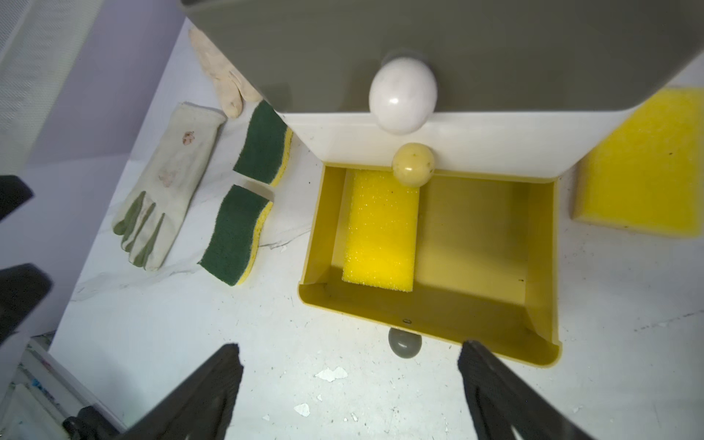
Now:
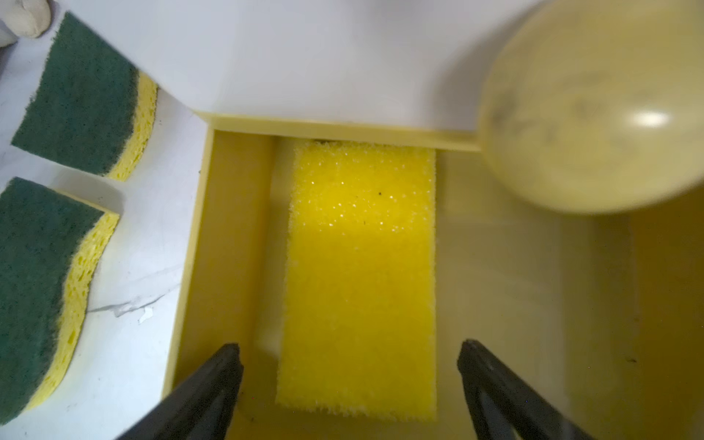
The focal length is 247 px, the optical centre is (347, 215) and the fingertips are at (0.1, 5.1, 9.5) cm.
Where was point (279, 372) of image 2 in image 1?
[344, 268]
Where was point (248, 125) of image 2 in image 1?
[337, 166]
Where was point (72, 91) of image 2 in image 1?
[259, 146]
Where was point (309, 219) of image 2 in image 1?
[360, 203]
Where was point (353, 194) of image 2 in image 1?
[380, 192]
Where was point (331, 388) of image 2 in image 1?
[365, 275]
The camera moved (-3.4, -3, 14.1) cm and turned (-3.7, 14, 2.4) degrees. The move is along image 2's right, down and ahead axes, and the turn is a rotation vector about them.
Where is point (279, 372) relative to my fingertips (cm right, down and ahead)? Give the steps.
Match in image 1: (344, 268)
Lens distortion: small
Without the rotation = (344, 268) rotated by (3.7, -14, -2.4) degrees = (285, 254)
Shift in y = 254 - 372 = -118 px
Pixels from centre = 254 - 215 = 39 px
Depth = (focal length * move down - pixels from centre * move ahead) / shift = (247 * (-3) - 39 * 14.1) / (-118) = (-741 - 549.9) / (-118) = -1290.9 / (-118) = 10.9 cm
Right of the camera ≈ -3.0 cm
Down from the camera ≈ 6.5 cm
Offset = (right, down, depth) - fingertips = (-3.0, 6.5, 10.9) - (0.1, 5.1, 9.5) = (-3.1, 1.4, 1.4) cm
Would the fingertips close on that exact spot? no
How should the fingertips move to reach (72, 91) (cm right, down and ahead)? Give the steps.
Match in image 1: (259, 146)
Lens distortion: small
Without the rotation = (259, 146) rotated by (3.7, -14, -2.4) degrees = (176, 124)
Shift in x = 176 - 72 = 104 px
Pixels from centre = 176 - 347 = -171 px
Depth = (focal length * move right - pixels from centre * move ahead) / shift = (247 * (-3.4) - (-171) * 14.1) / 104 = (-839.8 - (-2411.1)) / 104 = 1571.3 / 104 = 15.1 cm
Right of the camera ≈ -16.9 cm
Down from the camera ≈ -7.0 cm
Offset = (right, down, depth) - fingertips = (-16.9, -7.0, 15.1) - (0.1, 5.1, 9.5) = (-17.0, -12.1, 5.6) cm
Would the fingertips close on that exact spot? no
